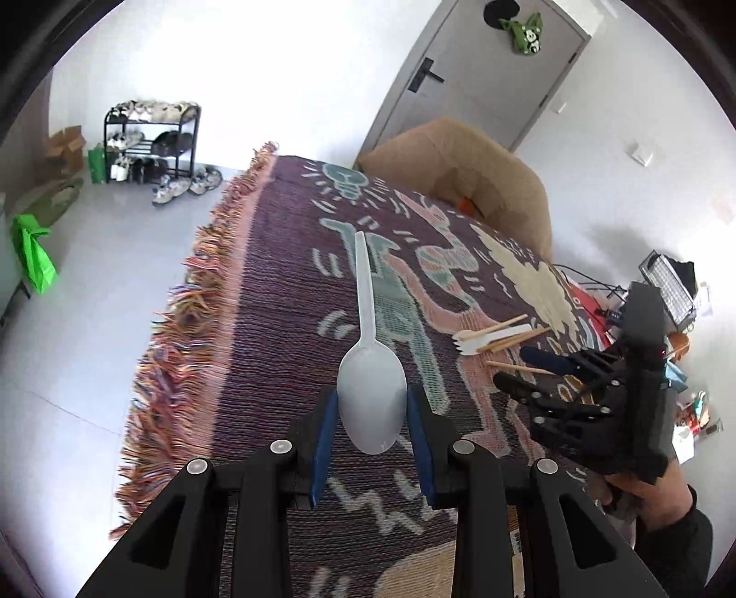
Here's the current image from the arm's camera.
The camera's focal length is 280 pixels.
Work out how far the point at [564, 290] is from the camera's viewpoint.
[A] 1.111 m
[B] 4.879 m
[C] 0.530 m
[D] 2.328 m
C

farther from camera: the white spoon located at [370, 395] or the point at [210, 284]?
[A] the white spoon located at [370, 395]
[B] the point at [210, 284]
B

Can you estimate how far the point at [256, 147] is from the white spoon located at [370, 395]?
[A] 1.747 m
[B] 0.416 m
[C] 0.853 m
A

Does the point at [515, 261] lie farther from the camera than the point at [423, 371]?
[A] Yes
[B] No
A

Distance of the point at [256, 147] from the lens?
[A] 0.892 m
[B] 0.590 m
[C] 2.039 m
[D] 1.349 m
D

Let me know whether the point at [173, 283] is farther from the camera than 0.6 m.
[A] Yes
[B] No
A

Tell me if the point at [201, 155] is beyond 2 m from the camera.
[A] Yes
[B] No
B

